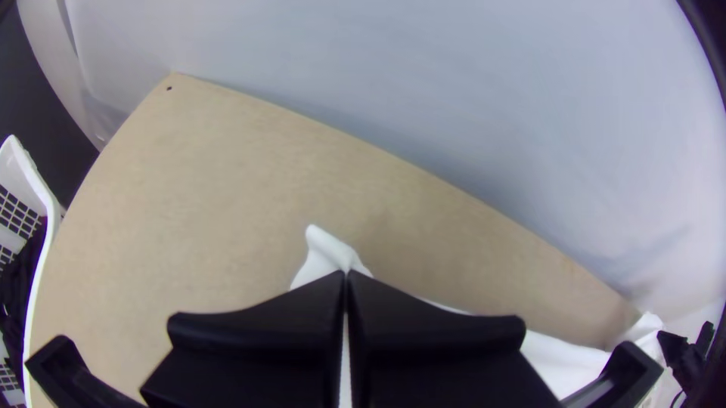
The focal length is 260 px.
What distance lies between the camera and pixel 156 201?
0.616 ft

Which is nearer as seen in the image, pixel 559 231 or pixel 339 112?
pixel 339 112

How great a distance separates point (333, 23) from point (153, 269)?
245 mm

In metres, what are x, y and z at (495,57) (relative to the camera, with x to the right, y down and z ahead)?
(0.115, -0.116, 0.149)

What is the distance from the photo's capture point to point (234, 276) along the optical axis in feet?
0.60

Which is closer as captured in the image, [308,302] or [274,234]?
[308,302]

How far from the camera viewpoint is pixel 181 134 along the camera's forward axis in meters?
0.22

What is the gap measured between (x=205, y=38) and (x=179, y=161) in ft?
0.43

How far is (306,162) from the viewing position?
232 mm

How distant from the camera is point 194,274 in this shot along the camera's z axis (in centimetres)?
17.5

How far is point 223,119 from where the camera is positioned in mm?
232

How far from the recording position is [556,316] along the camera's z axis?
22.6cm

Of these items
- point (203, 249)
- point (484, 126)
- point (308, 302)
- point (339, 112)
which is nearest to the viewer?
point (308, 302)

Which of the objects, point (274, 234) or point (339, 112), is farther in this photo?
point (339, 112)

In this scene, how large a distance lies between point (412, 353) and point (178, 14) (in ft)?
1.05

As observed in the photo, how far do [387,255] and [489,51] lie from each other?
0.19 m

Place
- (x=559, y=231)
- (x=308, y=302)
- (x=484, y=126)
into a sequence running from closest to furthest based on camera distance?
(x=308, y=302) → (x=484, y=126) → (x=559, y=231)

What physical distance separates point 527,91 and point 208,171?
11.19 inches

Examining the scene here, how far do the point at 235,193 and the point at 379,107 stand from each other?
0.15m

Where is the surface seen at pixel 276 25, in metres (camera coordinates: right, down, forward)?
(-0.059, -0.159, 0.179)

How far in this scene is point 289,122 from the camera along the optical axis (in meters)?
0.24

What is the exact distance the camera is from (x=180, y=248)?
0.587 ft

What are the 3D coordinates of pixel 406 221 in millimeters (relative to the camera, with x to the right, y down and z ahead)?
(56, 11, 230)
